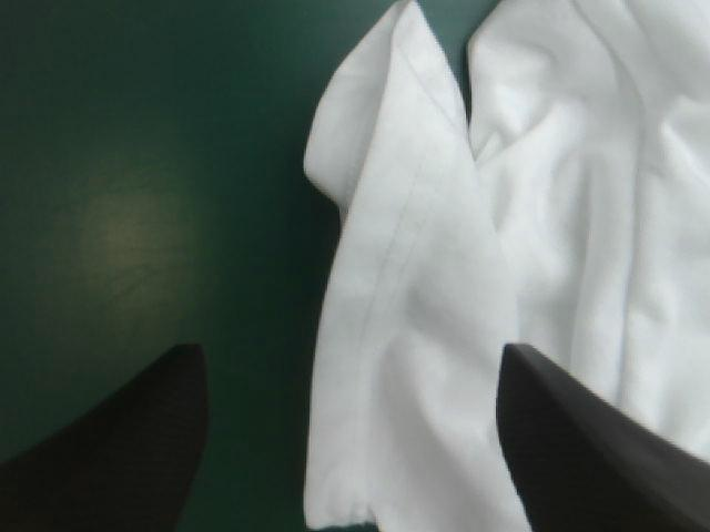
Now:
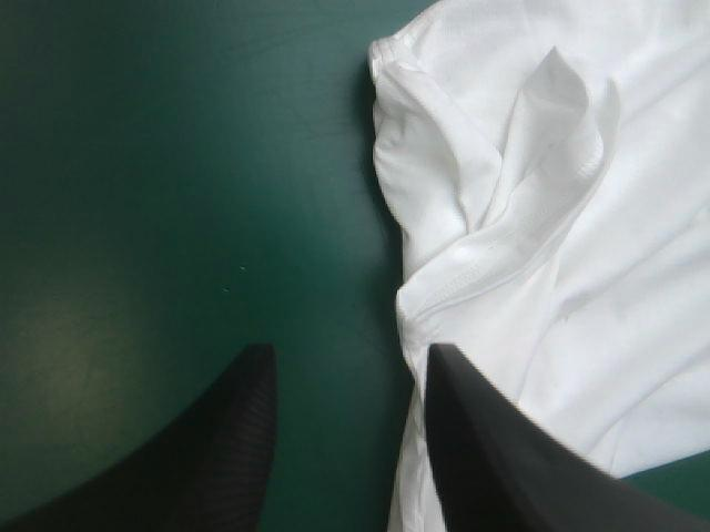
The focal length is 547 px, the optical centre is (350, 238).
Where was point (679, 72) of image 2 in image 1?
out of view
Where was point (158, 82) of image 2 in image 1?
out of view
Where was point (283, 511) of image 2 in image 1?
out of view
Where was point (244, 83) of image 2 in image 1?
out of view
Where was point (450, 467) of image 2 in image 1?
on the gripper
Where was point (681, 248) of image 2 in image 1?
out of view
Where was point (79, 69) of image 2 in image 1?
out of view
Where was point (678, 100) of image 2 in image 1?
out of view
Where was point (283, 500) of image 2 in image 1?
out of view
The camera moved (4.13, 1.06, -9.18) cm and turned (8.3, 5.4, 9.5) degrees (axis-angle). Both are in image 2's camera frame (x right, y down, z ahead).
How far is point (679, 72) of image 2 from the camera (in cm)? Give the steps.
Match in image 1: out of view, so can't triangulate
Depth: about 28.4 cm
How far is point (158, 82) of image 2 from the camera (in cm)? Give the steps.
Match in image 1: out of view, so can't triangulate
Depth: about 26.5 cm
